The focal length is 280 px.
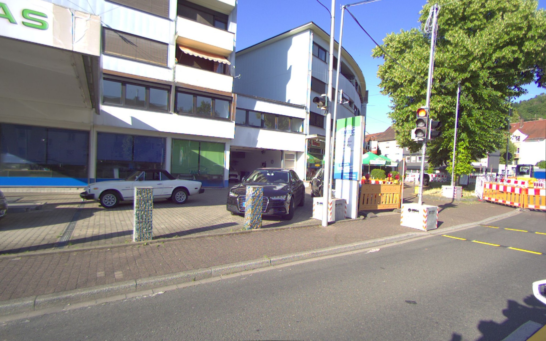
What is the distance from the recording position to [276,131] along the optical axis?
795 inches

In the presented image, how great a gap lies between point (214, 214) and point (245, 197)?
6.90 feet

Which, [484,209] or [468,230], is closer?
[468,230]

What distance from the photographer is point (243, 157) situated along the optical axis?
26.4m

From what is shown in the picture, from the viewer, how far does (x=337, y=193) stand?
9.09 meters

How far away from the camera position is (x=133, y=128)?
15292 millimetres

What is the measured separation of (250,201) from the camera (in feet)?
21.0

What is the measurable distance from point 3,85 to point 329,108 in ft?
38.4

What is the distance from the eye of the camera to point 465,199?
1448 cm

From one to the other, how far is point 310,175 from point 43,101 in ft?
55.6

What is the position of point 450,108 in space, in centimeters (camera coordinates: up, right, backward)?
(348, 995, -1585)

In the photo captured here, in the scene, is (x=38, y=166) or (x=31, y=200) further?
(x=38, y=166)

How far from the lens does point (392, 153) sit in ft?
237

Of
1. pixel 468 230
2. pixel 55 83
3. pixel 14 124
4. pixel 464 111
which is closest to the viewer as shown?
pixel 468 230

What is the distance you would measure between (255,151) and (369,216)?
17.1 m

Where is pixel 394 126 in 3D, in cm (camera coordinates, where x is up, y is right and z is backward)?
(261, 709, -1666)

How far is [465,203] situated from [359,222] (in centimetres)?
863

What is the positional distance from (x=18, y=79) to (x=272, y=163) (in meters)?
16.8

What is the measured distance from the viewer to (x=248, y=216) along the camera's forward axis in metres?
6.51

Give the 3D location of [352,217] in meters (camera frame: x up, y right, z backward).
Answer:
(-1.28, 2.29, -8.28)

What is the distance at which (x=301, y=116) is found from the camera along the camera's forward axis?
70.5 ft

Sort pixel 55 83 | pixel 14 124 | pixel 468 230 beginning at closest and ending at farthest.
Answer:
pixel 468 230 → pixel 55 83 → pixel 14 124

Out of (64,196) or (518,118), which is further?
(518,118)
